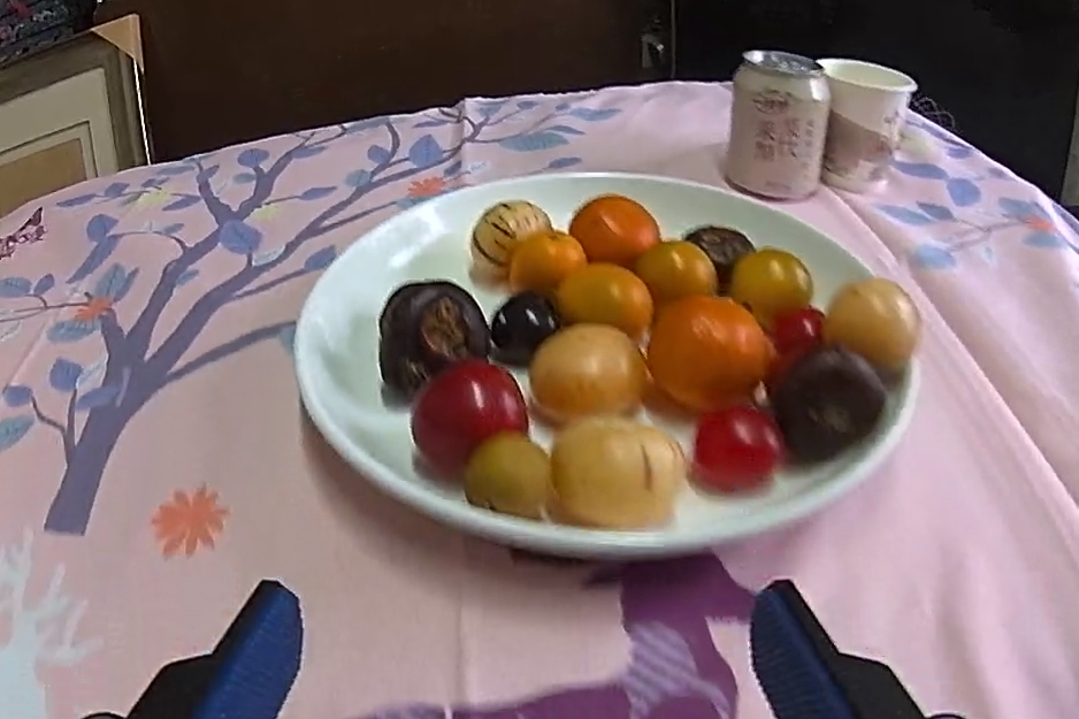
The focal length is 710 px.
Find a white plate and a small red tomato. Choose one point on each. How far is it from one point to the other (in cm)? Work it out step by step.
White plate: at (422, 242), depth ≈ 34.5 cm
Small red tomato: at (467, 403), depth ≈ 22.8 cm
Gap in the image plane ≈ 8.8 cm
Depth gap = 34.5 − 22.8 = 11.7 cm
Total distance = √(gap in the image plane² + depth gap²) = √(8.8² + 11.7²) = 14.6 cm
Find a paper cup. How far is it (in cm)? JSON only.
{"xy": [870, 96], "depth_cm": 39.1}
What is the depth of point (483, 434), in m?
0.226
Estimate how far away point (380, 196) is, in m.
0.444
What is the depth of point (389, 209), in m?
0.429
